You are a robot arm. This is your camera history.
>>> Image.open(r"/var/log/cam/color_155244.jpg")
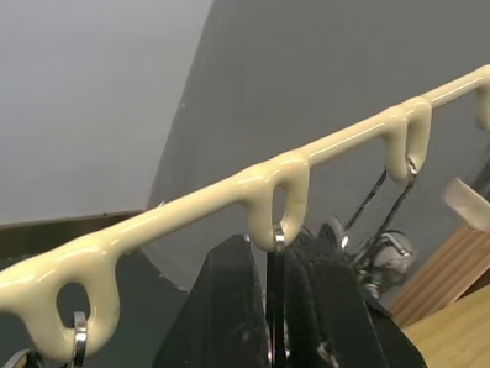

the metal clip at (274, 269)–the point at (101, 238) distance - 1 in
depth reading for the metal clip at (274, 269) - 3 in
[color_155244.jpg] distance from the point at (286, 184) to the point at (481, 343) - 18 in
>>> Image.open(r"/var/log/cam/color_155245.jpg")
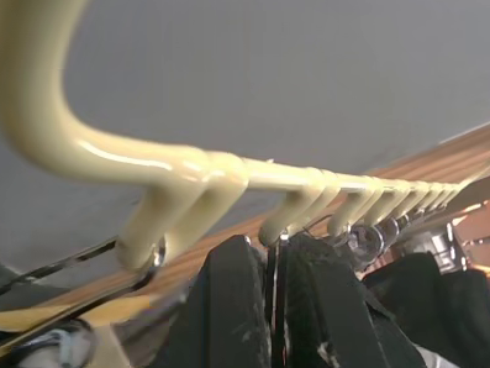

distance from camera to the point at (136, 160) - 3 in
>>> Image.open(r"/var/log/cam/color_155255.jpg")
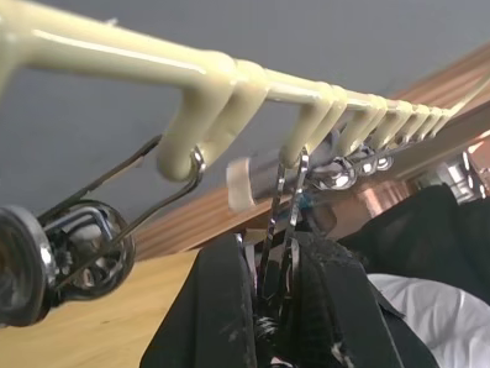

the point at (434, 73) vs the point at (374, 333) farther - The point at (434, 73)
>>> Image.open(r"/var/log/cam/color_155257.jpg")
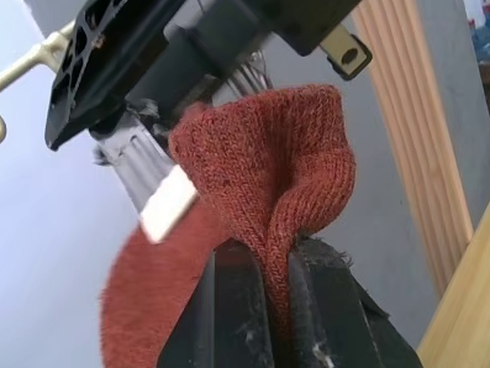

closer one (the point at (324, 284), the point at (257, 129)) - The point at (324, 284)
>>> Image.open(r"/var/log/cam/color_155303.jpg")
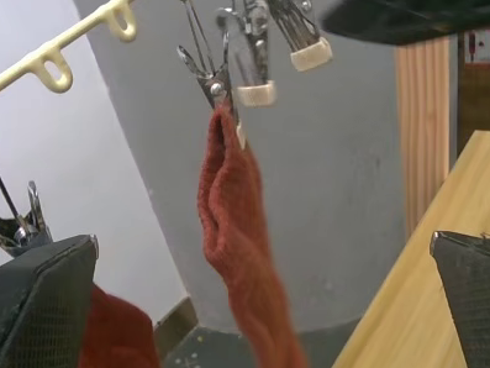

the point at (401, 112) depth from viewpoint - 19 in
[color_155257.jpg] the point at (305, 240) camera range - 3 in
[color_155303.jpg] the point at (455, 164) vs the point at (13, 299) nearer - The point at (13, 299)
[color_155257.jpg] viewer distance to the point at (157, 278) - 4 in
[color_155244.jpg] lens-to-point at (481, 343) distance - 18 in
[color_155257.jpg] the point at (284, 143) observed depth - 4 in
